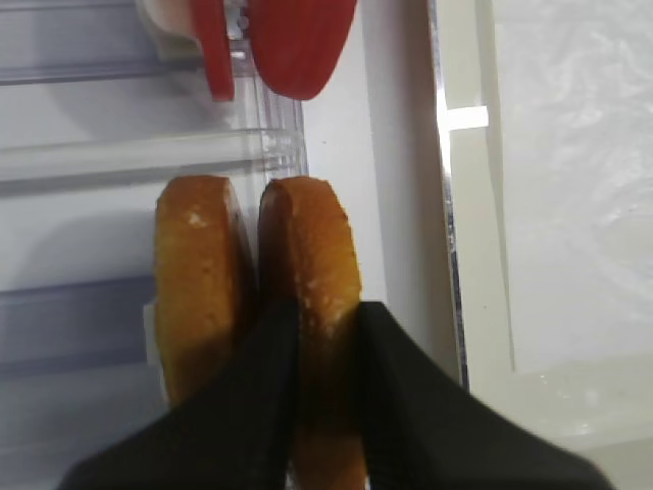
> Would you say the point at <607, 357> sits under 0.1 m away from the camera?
No
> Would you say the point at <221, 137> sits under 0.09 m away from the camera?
No
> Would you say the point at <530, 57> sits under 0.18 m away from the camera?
No
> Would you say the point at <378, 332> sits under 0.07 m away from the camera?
No
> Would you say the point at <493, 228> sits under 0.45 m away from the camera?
Yes
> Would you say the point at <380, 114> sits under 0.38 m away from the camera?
Yes
